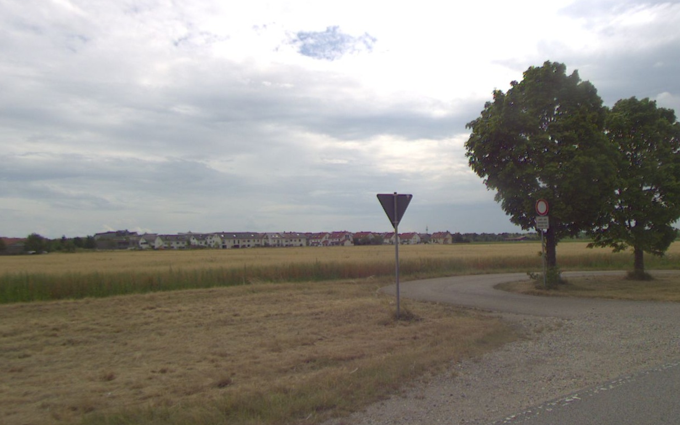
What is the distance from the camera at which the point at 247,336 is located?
9.51 metres

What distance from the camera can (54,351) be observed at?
9.13 metres

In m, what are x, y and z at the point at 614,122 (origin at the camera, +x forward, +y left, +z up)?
(23.64, -12.15, 3.81)

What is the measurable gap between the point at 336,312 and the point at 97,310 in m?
5.90

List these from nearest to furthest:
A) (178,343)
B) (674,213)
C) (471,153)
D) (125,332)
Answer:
(178,343)
(125,332)
(471,153)
(674,213)

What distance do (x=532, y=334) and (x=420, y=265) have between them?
21.7m

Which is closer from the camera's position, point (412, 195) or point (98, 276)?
point (412, 195)

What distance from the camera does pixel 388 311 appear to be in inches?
467

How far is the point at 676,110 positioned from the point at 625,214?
5254 mm

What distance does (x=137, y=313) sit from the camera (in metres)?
13.2

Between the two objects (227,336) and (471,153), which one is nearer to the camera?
(227,336)

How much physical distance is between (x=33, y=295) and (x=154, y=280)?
4421mm

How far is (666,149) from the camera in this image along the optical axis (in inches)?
925

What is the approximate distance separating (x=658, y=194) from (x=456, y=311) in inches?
597

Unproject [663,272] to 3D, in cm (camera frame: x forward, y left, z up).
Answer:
(2679, -1655, -294)

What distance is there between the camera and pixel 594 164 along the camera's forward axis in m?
19.3

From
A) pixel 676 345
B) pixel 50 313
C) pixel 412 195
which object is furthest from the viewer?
pixel 50 313

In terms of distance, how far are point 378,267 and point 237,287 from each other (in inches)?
403

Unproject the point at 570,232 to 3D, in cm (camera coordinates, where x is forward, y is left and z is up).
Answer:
(2190, -948, -76)

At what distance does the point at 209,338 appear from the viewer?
9.73 metres

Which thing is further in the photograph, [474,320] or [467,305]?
[467,305]

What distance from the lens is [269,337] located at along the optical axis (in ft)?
30.8

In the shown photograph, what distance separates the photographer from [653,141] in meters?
24.0
